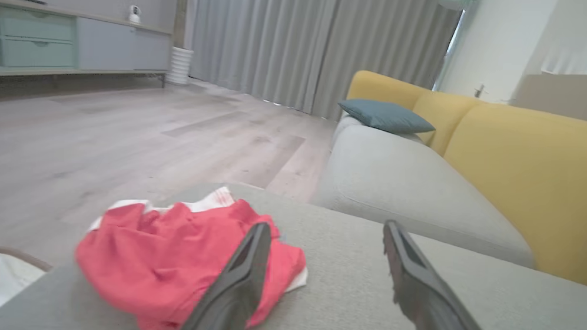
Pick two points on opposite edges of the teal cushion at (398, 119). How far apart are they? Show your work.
Actual size: about 63.8 cm
Endpoints: (339, 103), (434, 129)
Size in the image = sqrt((434 - 339)^2 + (129 - 103)^2) = 98 px
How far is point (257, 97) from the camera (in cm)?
373.6
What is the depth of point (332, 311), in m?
0.287
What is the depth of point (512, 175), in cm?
96.3
